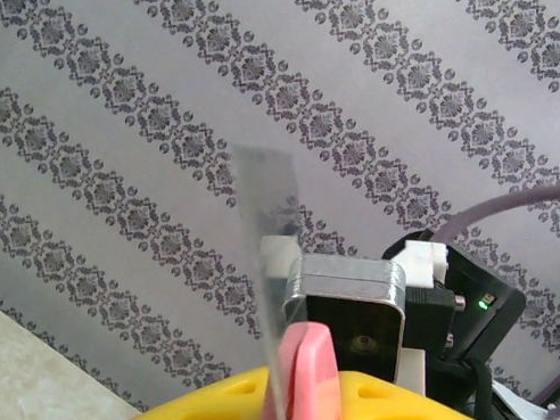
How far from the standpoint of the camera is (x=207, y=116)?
627mm

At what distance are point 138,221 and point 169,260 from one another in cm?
7.1

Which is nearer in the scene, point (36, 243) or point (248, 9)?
point (248, 9)

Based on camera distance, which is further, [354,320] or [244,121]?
[244,121]

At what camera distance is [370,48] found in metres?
0.599

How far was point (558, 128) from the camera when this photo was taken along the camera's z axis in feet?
1.968

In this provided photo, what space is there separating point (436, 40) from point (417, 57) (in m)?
0.033

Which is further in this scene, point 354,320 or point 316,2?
point 316,2

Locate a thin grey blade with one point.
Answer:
(266, 225)

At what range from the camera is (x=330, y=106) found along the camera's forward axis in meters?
0.614

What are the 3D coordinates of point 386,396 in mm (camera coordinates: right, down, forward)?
(18, 32, 75)

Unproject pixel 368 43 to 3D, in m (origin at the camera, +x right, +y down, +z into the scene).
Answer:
(0.118, -0.221, 0.598)

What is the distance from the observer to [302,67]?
0.609 metres

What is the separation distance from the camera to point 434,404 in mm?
72

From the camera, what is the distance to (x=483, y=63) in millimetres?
592

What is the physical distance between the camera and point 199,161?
0.638 metres

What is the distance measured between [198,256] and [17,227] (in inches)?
10.61

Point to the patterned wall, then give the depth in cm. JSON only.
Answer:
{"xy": [114, 88], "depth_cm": 62.9}

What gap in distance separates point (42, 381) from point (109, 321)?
5.11 inches
